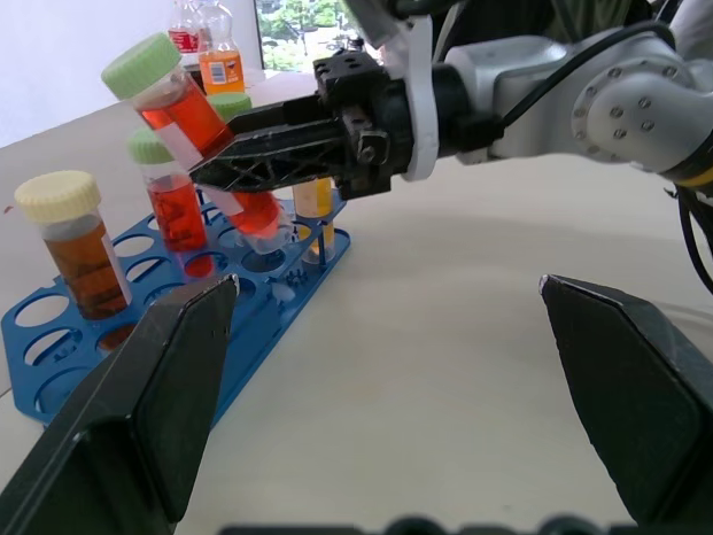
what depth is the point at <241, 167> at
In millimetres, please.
216 mm.

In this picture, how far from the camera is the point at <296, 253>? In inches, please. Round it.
12 in.

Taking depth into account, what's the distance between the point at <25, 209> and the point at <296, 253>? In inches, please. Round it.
6 in.

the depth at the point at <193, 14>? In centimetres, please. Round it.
60 cm.

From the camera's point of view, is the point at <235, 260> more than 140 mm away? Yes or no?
Yes.

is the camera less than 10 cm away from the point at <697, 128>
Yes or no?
No.

